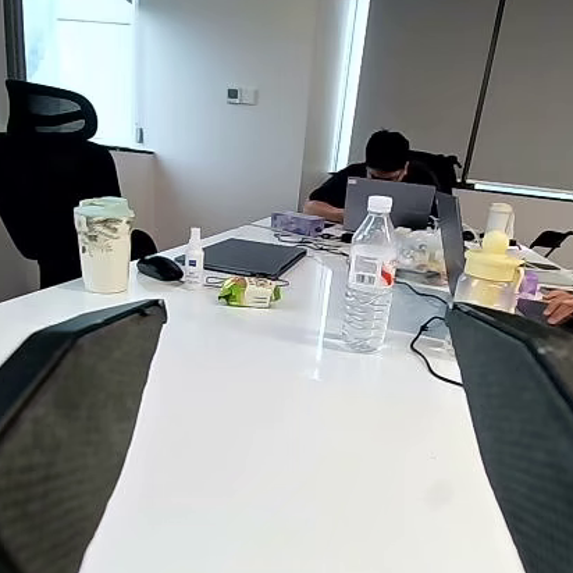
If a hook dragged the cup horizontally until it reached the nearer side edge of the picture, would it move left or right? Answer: left
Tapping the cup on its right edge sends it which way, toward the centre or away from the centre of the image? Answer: away from the centre
